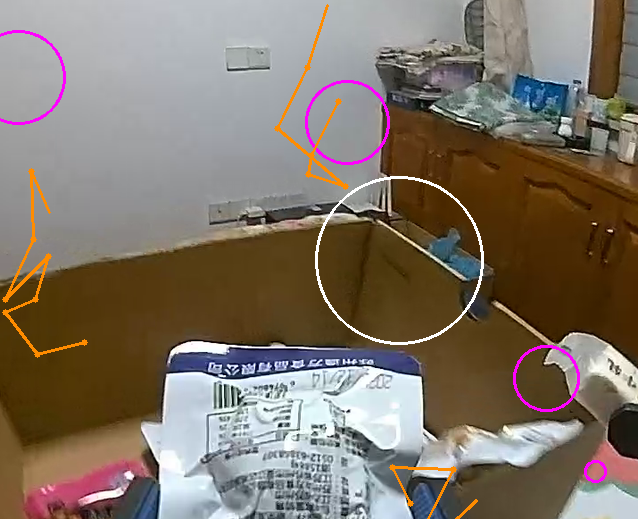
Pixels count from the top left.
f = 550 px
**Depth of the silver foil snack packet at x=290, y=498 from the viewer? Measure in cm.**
12 centimetres

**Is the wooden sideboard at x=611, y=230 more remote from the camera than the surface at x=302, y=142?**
no

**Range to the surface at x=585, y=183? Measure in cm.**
142 centimetres

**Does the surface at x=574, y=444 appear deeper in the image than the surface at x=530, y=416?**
no

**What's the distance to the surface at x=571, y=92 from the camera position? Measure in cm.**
179 centimetres

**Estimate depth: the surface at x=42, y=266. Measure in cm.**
190 centimetres

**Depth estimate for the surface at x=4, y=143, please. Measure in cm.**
167 centimetres

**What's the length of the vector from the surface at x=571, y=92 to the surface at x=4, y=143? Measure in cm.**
201 centimetres

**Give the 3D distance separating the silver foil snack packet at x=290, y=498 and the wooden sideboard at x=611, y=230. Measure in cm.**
148 centimetres

